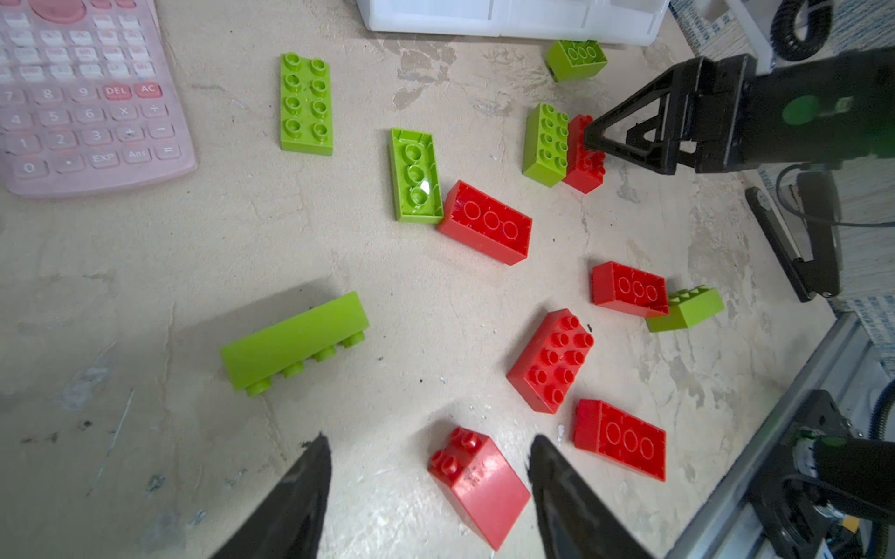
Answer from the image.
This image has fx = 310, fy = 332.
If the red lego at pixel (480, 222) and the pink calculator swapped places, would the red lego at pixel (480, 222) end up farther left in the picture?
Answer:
yes
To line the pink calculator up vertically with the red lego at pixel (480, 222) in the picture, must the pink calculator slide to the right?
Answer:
yes
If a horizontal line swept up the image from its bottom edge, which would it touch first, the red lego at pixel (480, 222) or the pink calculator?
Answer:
the red lego
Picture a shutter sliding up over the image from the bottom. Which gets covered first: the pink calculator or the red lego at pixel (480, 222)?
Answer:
the red lego
